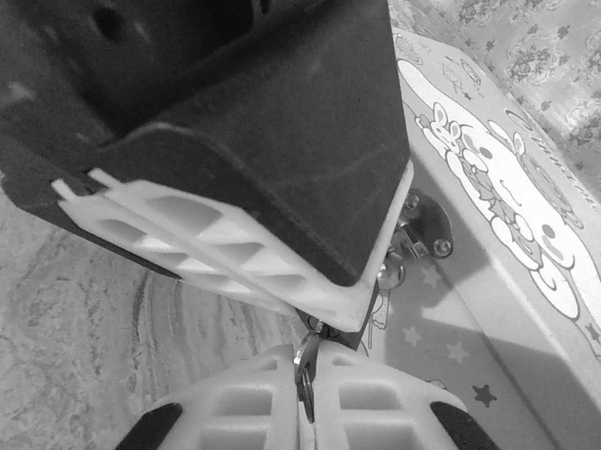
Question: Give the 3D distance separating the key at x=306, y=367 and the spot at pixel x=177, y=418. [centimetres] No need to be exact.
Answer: 3 centimeters

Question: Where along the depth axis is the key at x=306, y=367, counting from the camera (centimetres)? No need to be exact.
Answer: 8 centimeters

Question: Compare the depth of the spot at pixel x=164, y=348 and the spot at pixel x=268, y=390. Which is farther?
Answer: the spot at pixel x=164, y=348

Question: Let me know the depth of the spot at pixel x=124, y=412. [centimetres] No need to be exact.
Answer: 11 centimeters

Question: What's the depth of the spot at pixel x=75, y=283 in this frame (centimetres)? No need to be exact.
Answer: 12 centimeters

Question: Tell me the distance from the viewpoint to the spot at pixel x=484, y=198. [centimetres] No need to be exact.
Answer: 11 centimeters

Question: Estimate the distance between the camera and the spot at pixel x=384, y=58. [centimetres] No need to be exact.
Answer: 6 centimeters

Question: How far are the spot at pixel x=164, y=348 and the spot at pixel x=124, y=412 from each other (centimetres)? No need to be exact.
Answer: 2 centimeters

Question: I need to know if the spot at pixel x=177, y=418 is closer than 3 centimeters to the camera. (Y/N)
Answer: N

